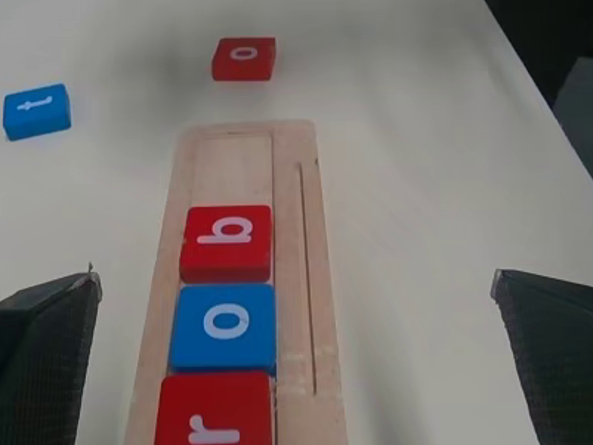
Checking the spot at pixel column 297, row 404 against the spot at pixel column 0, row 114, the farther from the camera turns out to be the spot at pixel column 0, row 114.
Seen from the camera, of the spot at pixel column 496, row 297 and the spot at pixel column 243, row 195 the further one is the spot at pixel column 243, row 195.
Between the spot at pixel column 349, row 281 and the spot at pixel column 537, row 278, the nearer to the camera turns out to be the spot at pixel column 537, row 278.
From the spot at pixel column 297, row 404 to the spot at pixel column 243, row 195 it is 87 mm.
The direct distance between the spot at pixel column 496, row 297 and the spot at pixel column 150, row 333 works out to 105 mm.
